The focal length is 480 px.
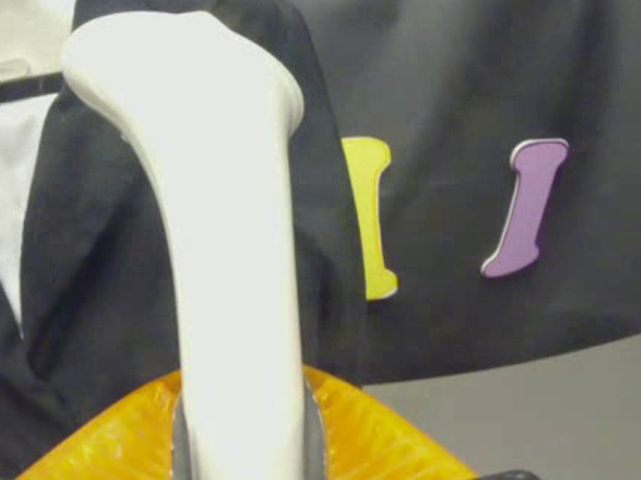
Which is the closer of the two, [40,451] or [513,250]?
[40,451]

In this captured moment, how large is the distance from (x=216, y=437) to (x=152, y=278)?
0.685ft

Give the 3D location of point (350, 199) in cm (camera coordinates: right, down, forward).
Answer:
(2.0, -3.1, 32.4)

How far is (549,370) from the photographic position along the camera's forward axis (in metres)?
0.56

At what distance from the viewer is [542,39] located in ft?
2.32

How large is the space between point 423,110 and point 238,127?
0.66 meters

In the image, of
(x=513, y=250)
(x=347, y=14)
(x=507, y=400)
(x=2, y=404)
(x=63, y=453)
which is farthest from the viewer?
(x=513, y=250)

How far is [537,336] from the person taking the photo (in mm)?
969

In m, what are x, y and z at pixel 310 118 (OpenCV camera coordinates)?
(-0.006, -0.091, 0.304)

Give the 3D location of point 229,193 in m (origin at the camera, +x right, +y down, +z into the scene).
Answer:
(-0.022, -0.013, 0.116)

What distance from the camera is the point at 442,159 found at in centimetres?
76.8

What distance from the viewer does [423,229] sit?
0.81 meters

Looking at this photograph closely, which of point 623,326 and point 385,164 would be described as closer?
point 385,164

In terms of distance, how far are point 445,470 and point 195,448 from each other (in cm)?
5.6

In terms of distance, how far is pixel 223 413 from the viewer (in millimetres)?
104

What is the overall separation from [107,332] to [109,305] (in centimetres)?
2.3

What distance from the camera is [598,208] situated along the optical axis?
2.737ft

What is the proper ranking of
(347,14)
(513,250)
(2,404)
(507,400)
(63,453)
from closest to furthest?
(63,453) < (2,404) < (507,400) < (347,14) < (513,250)

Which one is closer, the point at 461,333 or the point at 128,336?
the point at 128,336

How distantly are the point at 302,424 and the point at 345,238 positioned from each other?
0.22m

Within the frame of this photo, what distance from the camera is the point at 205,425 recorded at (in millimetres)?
103

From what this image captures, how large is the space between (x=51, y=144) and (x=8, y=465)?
1.043 ft

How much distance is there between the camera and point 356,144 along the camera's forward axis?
72.2cm
